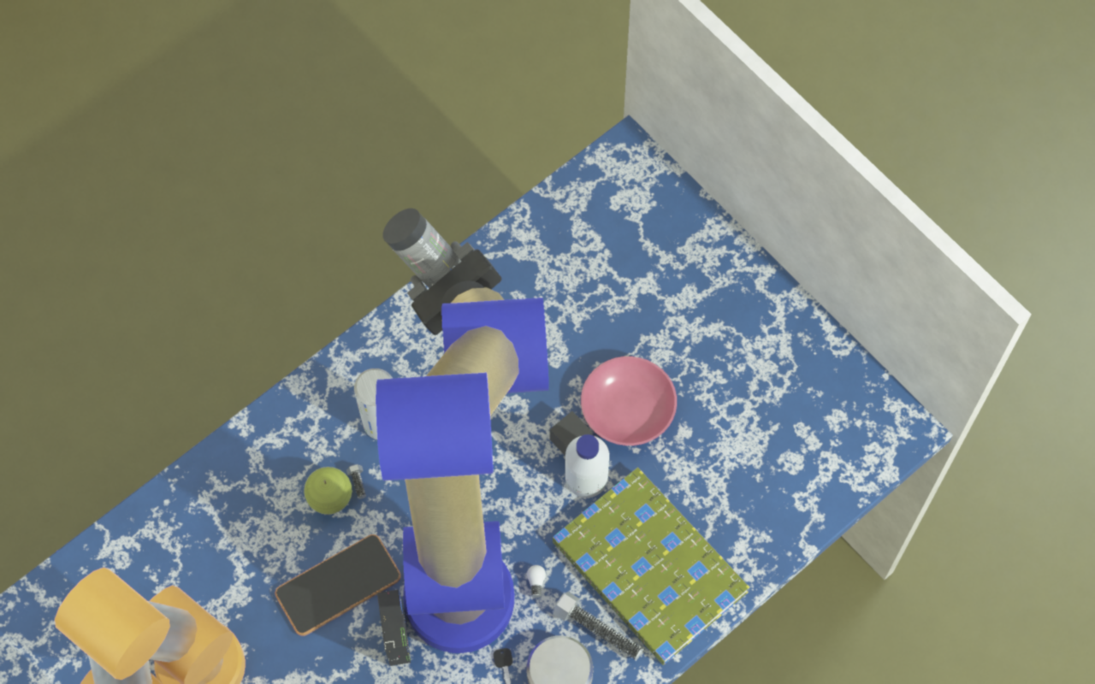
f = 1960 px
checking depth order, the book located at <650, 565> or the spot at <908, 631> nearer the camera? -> the book located at <650, 565>
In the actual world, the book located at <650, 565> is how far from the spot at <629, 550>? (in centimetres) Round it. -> 3cm
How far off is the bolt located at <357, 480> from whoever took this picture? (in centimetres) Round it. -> 262cm
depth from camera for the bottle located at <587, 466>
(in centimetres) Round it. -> 254cm
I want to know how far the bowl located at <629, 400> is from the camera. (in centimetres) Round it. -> 267cm
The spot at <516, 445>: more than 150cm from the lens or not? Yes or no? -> yes
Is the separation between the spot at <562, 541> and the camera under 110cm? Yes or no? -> no
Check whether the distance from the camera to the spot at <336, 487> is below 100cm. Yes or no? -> no
